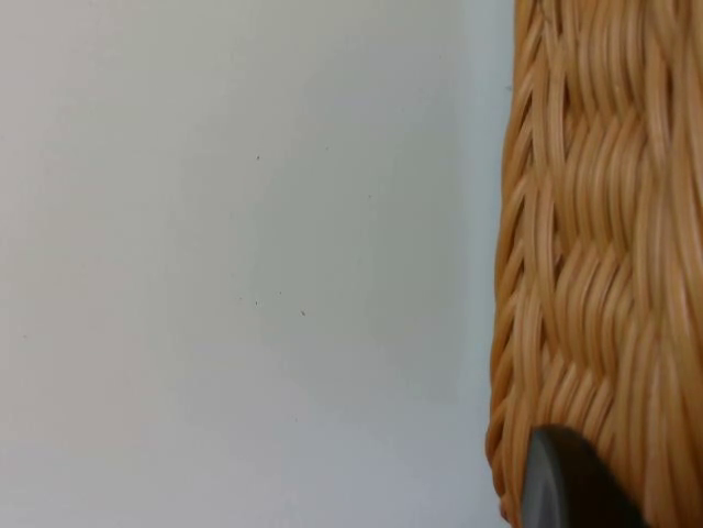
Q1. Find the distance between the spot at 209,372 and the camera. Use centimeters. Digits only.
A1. 28.2

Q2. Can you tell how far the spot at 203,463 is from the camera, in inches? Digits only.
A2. 11.0

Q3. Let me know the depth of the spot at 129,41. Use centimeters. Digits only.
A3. 27.4

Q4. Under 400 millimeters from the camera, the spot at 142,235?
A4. yes

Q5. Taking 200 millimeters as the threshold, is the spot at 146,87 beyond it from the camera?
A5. yes

